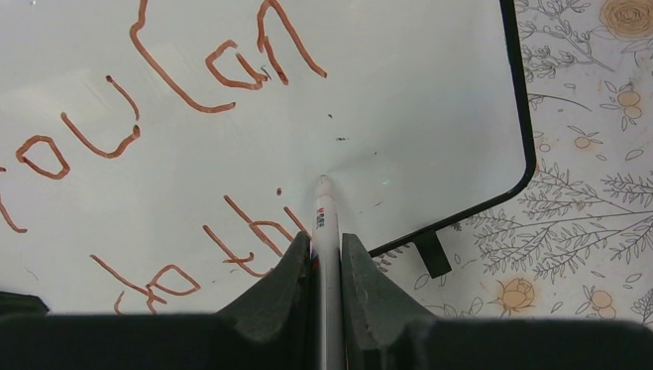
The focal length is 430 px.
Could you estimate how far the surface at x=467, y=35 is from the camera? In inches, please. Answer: I'd say 7.4 inches.
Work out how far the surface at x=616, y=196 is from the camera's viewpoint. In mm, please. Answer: It's 253 millimetres away.
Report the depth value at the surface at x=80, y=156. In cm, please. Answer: Its depth is about 19.6 centimetres.
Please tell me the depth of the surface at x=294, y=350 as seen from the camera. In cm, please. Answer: It's roughly 7.7 centimetres from the lens.
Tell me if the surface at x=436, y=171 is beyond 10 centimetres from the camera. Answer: Yes.
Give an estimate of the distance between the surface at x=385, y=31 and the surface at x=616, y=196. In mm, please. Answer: They're about 180 millimetres apart.
